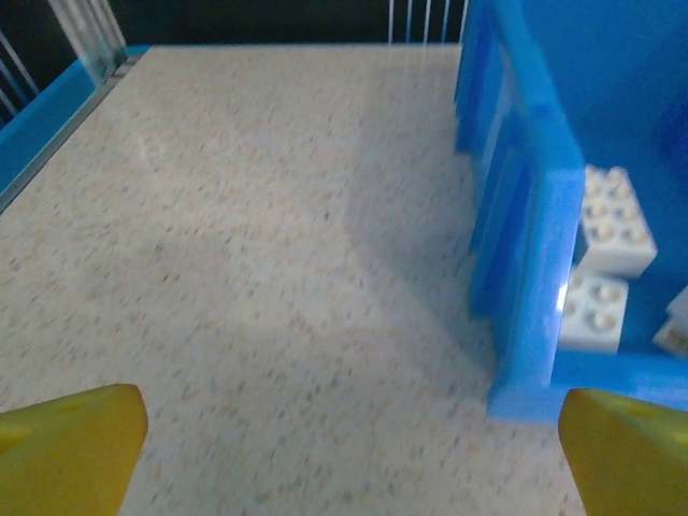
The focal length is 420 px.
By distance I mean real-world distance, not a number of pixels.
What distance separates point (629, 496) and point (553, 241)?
64mm

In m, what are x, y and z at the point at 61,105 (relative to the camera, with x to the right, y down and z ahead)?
(-0.270, -0.145, 0.396)

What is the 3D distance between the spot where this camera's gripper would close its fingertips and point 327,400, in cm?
9.9

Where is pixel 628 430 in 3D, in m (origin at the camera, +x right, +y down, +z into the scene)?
(0.049, 0.030, 0.071)

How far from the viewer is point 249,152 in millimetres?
312

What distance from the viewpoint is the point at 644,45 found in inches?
10.09

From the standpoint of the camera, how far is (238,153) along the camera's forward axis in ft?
1.025

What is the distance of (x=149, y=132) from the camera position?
1.108ft

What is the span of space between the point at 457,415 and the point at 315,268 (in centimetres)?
10.6

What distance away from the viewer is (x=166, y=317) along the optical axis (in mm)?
220

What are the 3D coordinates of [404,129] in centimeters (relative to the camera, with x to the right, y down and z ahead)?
(4.7, -9.8, 32.1)

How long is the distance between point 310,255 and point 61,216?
0.174 meters

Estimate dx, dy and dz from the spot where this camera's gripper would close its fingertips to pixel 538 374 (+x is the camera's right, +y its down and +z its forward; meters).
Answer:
(0.058, 0.002, 0.034)

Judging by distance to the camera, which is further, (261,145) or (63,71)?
(63,71)

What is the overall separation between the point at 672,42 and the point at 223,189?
0.296 m

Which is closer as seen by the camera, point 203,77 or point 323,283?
point 323,283

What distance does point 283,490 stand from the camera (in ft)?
0.537

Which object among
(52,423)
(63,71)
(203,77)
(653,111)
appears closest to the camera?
(52,423)

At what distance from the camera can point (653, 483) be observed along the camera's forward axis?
0.215ft

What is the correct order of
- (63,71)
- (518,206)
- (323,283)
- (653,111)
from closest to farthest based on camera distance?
(518,206)
(323,283)
(653,111)
(63,71)

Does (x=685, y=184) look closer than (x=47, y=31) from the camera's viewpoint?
Yes

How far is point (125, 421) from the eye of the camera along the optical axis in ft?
0.285

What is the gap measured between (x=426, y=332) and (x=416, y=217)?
3.16 inches

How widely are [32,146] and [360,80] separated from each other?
0.285 metres

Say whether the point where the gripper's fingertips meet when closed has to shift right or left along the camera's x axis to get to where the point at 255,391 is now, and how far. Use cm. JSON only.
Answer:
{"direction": "left", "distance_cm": 4.2}

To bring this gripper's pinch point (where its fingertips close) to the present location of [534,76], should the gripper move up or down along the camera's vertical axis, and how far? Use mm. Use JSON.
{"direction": "up", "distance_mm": 95}

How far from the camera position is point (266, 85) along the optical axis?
1.242ft
